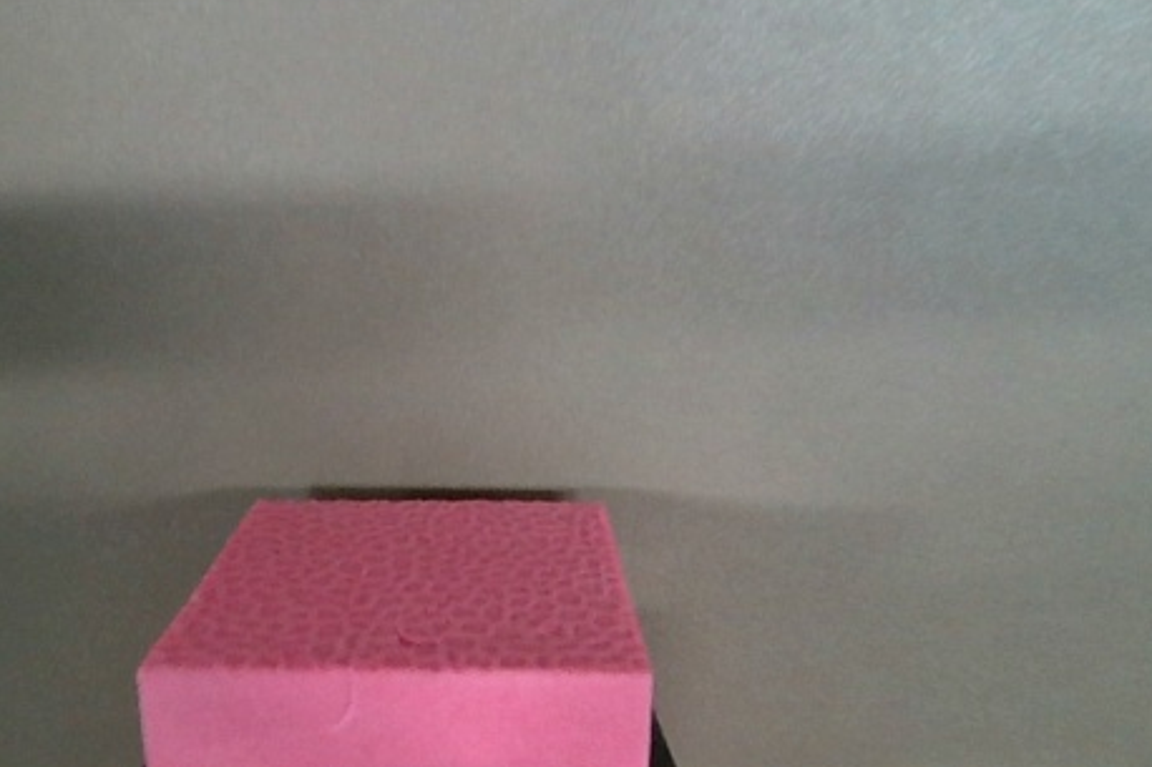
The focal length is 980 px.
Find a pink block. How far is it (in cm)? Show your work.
Pixel: (398, 690)
Opposite edges: (144, 733), (647, 733)
Apparent size = 647 - 144 = 503 px
Real size: about 5.6 cm
Depth = focal length * real size / apparent size = 980 * 5.6 / 503 = 10.9 cm
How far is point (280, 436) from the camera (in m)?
0.174
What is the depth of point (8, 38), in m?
0.161
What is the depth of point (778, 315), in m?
0.166
